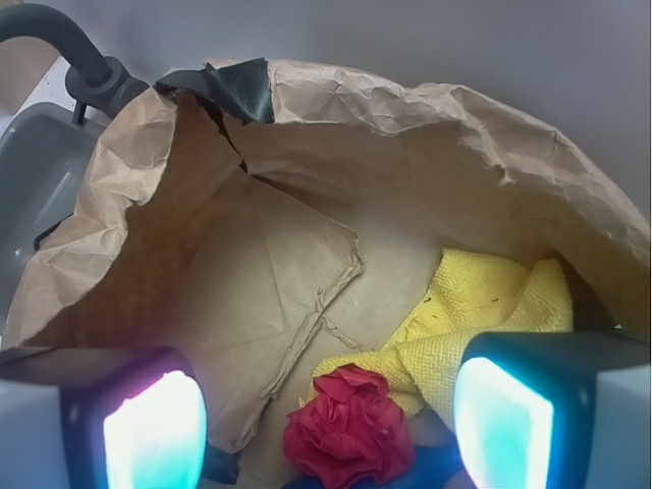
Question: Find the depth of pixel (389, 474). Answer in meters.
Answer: It's 0.140 m away.

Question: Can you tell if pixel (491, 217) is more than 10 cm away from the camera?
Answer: Yes

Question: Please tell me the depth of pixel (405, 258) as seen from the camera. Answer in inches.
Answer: Approximately 8.1 in.

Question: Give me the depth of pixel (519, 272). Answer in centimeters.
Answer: Depth: 18.3 cm.

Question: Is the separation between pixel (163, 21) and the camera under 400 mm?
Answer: Yes

